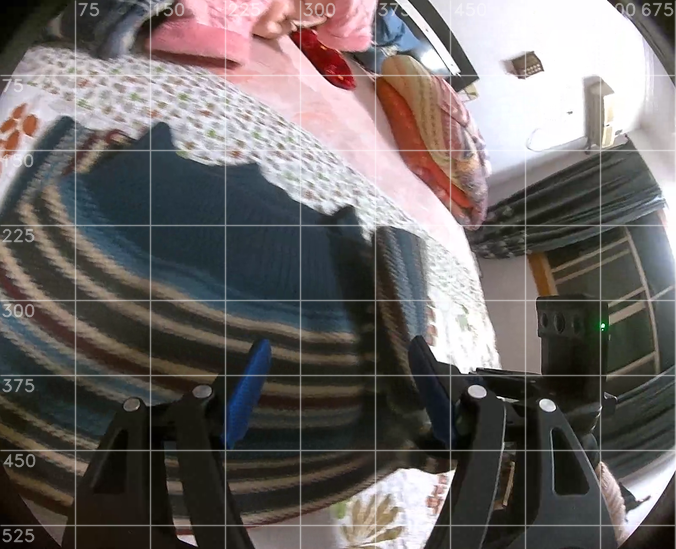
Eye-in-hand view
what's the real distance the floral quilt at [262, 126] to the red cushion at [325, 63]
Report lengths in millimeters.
454 millimeters
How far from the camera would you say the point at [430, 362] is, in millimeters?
95 millimeters
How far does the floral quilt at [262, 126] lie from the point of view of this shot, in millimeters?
268 millimeters
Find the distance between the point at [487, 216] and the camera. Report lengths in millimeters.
2460 millimeters
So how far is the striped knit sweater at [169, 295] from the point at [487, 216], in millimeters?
2980 millimeters
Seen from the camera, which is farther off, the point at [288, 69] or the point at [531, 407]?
The point at [288, 69]
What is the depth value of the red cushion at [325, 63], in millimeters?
511 millimeters
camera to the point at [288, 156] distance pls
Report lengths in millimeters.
286 millimeters
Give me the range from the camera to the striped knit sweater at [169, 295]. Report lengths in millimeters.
129 millimeters
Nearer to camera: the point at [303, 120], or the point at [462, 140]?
The point at [303, 120]
